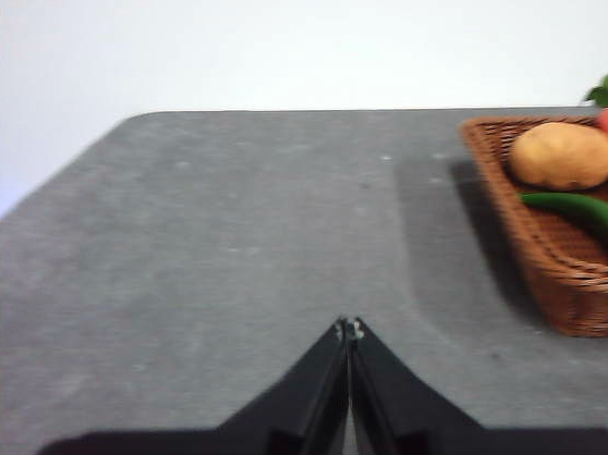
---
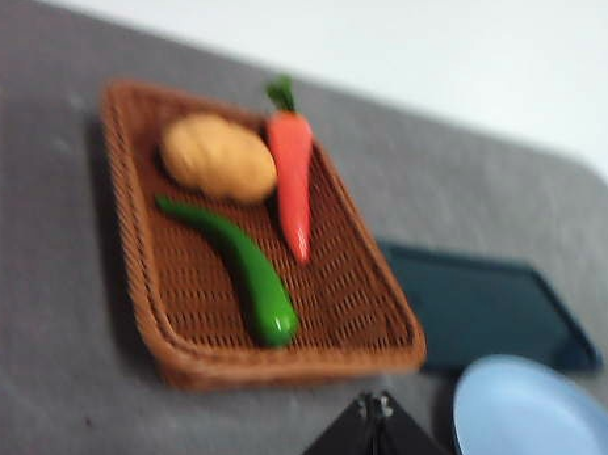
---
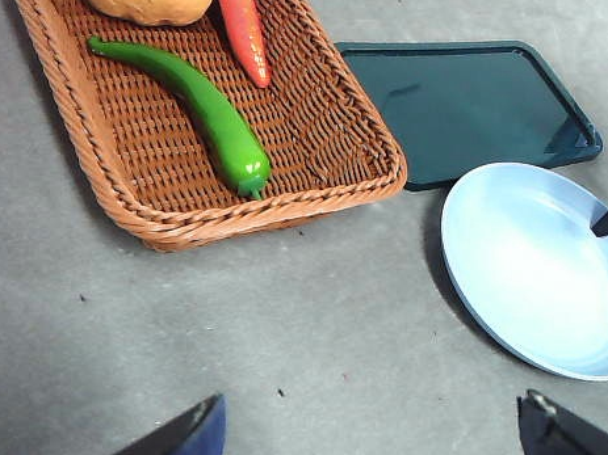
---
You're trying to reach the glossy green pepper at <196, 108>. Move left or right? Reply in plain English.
Aligning the TCP with the glossy green pepper at <196, 108> requires a shift to the left.
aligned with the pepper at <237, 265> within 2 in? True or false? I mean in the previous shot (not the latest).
false
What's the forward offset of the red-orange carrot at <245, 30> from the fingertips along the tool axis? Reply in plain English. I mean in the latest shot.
Along the tool axis, the red-orange carrot at <245, 30> sits beyond the tool tip by 14.7 in.
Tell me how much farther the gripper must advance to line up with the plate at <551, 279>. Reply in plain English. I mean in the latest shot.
The approach-axis offset between the TCP and the plate at <551, 279> is 13.4 in.
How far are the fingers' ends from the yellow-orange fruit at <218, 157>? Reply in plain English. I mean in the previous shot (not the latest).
The separation between the fingertips and the yellow-orange fruit at <218, 157> measures 14.9 in.
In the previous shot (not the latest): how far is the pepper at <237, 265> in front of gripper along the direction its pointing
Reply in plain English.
Along the gripper's pointing direction, the pepper at <237, 265> lies ahead of the fingertips by 11.6 in.
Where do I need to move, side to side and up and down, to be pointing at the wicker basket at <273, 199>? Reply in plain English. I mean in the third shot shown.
For a straight-on approach to the wicker basket at <273, 199>, shift the end effector 2.2 in left and 0.1 in up.
